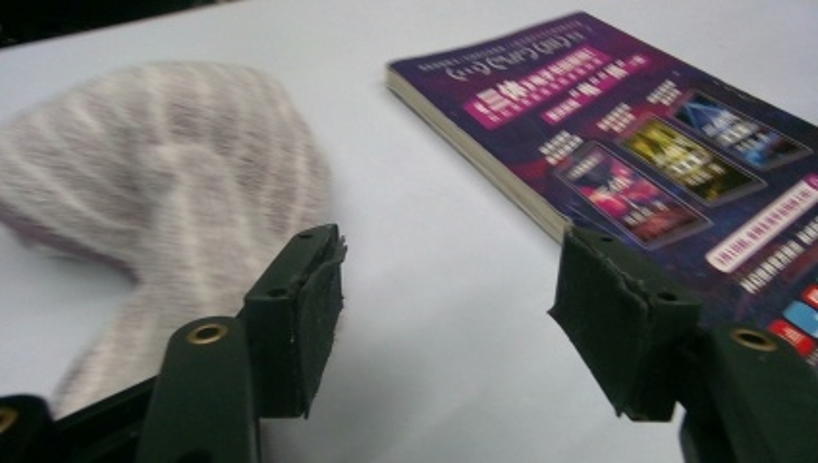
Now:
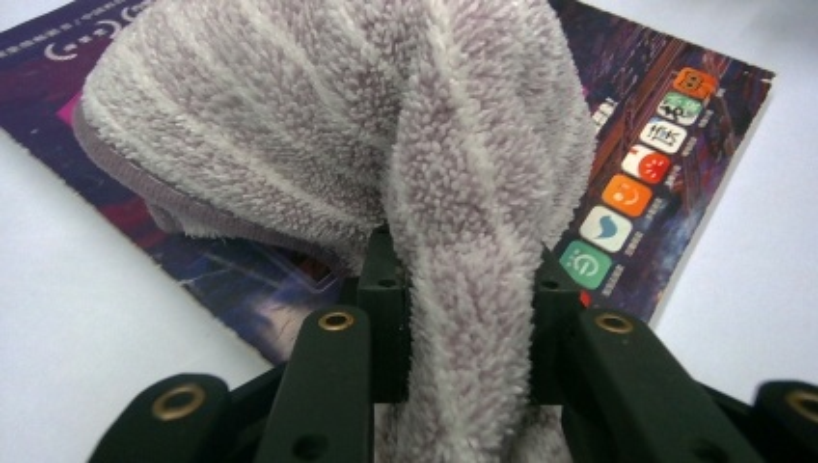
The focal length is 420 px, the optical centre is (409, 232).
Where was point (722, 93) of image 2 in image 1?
out of view
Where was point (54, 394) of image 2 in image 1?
[458, 260]
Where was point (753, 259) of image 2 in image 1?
out of view
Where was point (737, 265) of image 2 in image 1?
out of view
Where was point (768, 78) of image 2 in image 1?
out of view
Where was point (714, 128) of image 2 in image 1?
out of view
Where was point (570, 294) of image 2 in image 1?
on the gripper
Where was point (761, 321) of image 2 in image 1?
out of view
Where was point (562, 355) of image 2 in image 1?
on the gripper
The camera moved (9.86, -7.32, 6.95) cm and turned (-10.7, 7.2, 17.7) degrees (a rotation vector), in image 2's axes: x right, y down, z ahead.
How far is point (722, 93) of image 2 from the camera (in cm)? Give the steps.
Match in image 1: out of view, so can't triangulate
Depth ≈ 15.0 cm
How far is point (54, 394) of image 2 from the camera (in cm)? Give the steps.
Match in image 1: (458, 260)
Lens distortion: small
Corrected for the turn = (458, 260) rotated by (10.7, -7.2, -17.7) degrees = (400, 174)
Shift in x = 400 − 54 = 346 px
Pixels from centre = 400 − 409 = -9 px
Depth = (focal length × move right − pixels from centre × move ahead) / shift = (420 × 9.86 − (-9) × 6.95) / 346 = (4141.2 − (-62.55)) / 346 = 4203.75 / 346 = 12.1 cm
